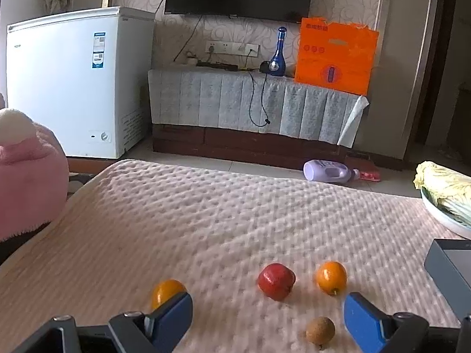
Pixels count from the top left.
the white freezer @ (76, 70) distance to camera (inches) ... 53.2
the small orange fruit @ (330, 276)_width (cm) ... 3.2
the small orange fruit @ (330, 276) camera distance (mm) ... 319
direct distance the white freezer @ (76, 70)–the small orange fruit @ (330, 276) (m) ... 1.731
